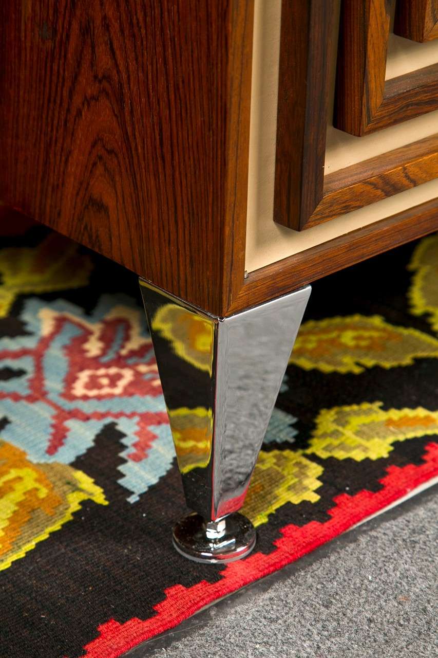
Physically, out of the chrome foot disc @ 214,538 and the chrome leg @ 219,408, the larger is the chrome leg.
The distance from the camera to the chrome leg @ 219,408 comes out to seven hundred sixty-five millimetres.
